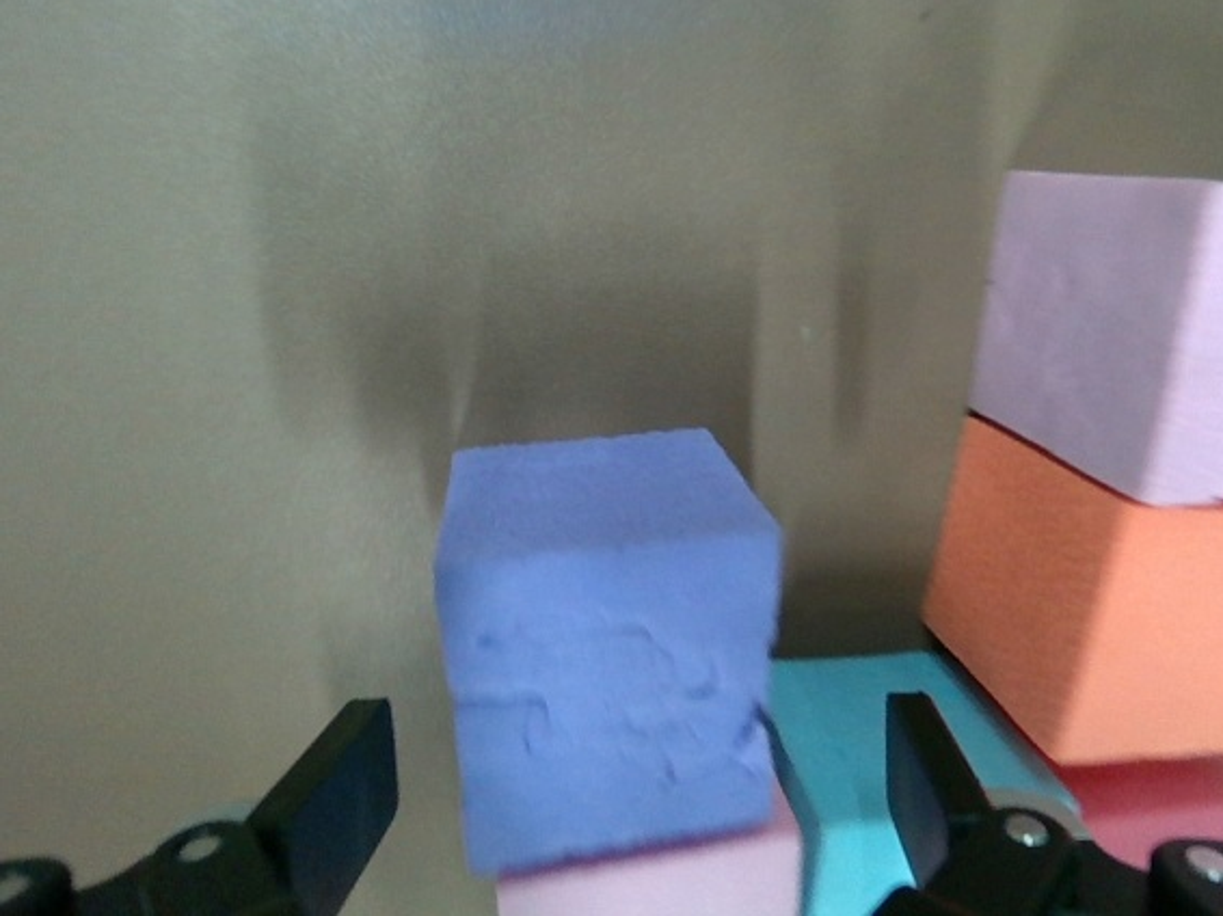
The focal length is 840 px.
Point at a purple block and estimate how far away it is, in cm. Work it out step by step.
Position in the image: (1183, 331)
Edge pixels: (1174, 505), (1189, 179)
Span in the image = sqrt((1189 - 1174)^2 + (505 - 179)^2) = 326 px
Physical span ≈ 6.1 cm
Distance from the camera = focal length * physical span / span in the image = 840 * 6.1 / 326 = 15.7 cm
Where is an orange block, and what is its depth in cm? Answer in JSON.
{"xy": [1131, 629], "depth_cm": 17.1}
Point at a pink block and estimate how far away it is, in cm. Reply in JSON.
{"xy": [1139, 806], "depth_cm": 18.3}
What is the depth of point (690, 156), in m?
0.181
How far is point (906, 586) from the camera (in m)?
0.227
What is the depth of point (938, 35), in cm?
18.5
